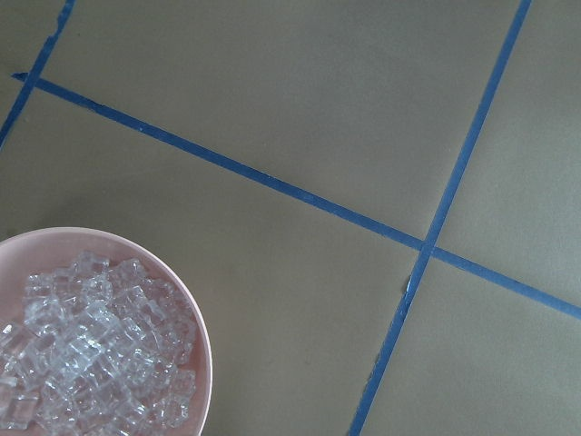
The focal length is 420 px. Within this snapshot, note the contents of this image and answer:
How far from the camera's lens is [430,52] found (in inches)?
16.03

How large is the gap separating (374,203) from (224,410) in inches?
9.09

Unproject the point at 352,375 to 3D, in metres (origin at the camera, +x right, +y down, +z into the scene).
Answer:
(0.055, 0.143, 0.379)

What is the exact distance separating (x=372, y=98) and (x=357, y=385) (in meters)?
0.27

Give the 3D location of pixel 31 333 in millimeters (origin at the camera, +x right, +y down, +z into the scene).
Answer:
(-206, 93, 332)

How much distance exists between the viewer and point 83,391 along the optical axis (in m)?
0.33

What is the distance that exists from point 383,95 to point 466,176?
11.0 cm

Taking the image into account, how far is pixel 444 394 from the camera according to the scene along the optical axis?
38.0 cm

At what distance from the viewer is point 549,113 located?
0.41m

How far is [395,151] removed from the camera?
1.305 ft

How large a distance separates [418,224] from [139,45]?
314 mm

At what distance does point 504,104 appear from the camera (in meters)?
0.41

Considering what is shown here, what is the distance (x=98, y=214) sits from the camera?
0.39 meters

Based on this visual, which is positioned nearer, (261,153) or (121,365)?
(121,365)

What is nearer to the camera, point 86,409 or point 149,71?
point 86,409

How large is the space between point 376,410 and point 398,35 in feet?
1.15

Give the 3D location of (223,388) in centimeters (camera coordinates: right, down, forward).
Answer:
(-6.1, 15.3, 37.5)

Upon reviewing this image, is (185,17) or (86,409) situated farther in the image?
(185,17)

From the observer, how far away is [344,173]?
0.40m

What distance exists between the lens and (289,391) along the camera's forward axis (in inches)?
14.81

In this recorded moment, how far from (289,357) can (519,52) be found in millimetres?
367
